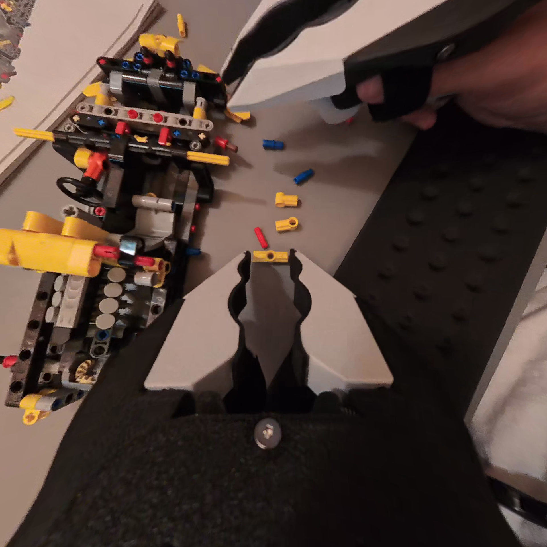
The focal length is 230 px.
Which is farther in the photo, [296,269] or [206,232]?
[206,232]

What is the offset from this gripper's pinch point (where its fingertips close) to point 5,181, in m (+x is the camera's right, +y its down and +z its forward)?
(-0.191, -0.051, 0.011)

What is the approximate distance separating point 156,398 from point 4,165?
0.707 feet

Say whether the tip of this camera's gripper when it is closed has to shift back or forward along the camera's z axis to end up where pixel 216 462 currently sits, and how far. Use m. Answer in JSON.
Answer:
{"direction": "back", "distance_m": 0.107}

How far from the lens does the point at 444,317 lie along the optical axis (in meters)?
0.14

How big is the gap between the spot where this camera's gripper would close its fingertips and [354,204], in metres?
0.07

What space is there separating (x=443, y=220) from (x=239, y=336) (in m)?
0.15

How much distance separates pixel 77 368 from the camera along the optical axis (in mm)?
128

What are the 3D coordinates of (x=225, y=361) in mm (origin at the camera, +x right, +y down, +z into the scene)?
(-14, 26, 68)

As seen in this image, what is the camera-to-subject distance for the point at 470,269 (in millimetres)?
142

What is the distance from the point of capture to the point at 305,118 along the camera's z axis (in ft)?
0.60

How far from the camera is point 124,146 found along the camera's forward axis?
0.420 feet

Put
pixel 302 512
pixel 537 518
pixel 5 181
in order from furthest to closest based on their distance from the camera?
pixel 5 181 > pixel 537 518 > pixel 302 512

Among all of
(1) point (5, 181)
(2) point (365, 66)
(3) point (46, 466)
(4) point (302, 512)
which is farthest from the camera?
(1) point (5, 181)

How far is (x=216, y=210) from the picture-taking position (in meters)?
0.17

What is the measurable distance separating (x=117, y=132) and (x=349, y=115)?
14.6cm

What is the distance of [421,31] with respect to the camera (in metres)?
0.08

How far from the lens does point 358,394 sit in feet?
0.20

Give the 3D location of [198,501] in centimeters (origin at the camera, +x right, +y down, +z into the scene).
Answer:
(-1.3, 4.0, 4.1)

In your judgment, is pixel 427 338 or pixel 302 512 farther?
pixel 427 338

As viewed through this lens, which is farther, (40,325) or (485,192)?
(485,192)

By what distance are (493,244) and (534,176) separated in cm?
6.0

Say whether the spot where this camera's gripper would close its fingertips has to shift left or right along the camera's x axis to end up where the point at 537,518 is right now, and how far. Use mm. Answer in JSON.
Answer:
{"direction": "right", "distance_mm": 132}

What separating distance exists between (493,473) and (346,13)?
0.846ft

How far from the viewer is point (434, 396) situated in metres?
0.06

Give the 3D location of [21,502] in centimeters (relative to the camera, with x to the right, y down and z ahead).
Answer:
(-14.7, 13.3, 13.4)

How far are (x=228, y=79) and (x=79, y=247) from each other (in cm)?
12.0
